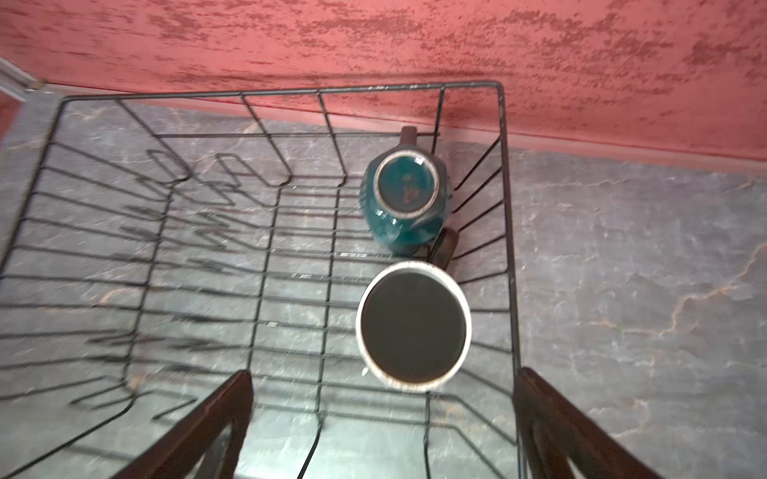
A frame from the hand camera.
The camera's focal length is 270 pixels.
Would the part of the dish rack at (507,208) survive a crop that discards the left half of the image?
yes
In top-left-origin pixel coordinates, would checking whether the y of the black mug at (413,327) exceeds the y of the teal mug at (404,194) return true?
yes
